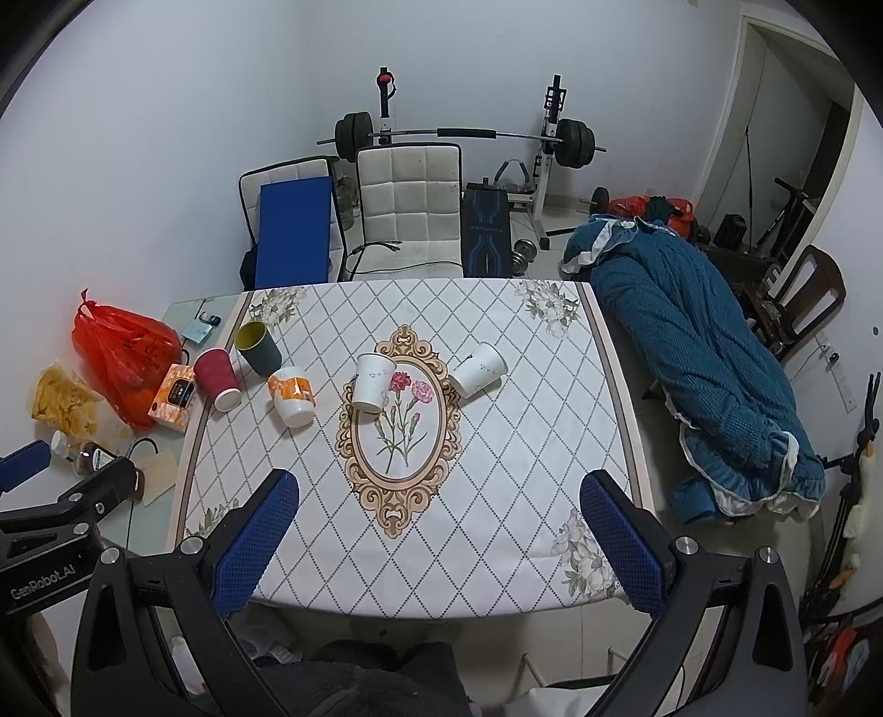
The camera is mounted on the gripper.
Because of the dark green cup at (255, 344), which side of the frame is the safe lane, left or right?
[a] right [b] left
-> a
To wedge a folded napkin into the gap between the dark green cup at (255, 344) and the white paper cup at (485, 364), which side of the dark green cup at (255, 344) should it go against, from the camera's view: right or left?
[a] right [b] left
-> a
If the arm on the image's left takes whichever of the two is further left, which does it take, the white paper cup at (485, 364) or the red cup at (213, 369)?
[a] the red cup [b] the white paper cup
-> a
To lose sight of the red cup at (213, 369) as quickly as possible by panning, which way should the camera go, left or right?
[a] left [b] right
-> b
